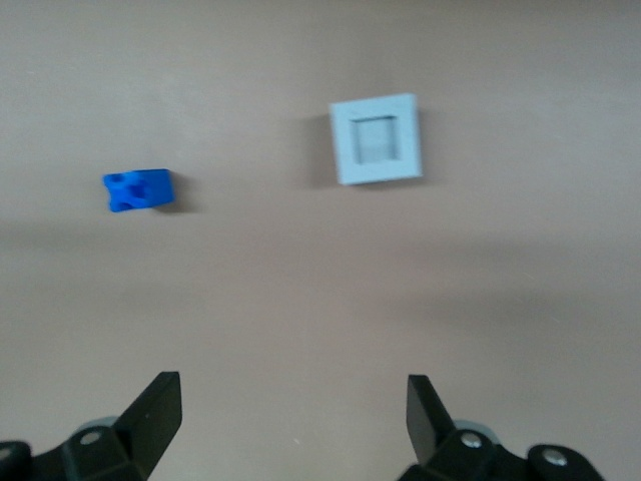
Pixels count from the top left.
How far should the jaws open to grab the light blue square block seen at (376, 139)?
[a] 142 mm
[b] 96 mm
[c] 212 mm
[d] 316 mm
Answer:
b
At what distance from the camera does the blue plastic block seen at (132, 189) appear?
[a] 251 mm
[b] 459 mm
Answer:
b
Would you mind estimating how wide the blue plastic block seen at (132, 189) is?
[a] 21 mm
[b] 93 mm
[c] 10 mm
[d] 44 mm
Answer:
d
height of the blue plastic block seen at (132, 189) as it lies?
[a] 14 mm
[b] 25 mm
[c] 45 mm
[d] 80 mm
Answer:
d
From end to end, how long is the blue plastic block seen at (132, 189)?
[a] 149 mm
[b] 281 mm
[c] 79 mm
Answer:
c
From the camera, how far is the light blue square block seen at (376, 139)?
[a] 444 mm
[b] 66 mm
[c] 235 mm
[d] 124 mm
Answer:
a
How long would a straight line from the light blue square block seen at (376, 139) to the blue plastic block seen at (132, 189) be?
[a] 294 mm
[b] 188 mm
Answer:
a
